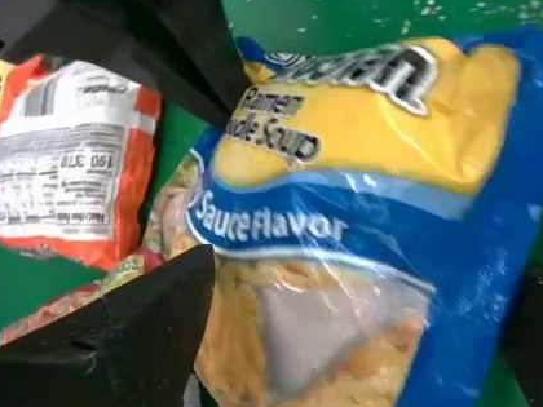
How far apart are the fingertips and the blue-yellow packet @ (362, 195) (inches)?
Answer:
1.3
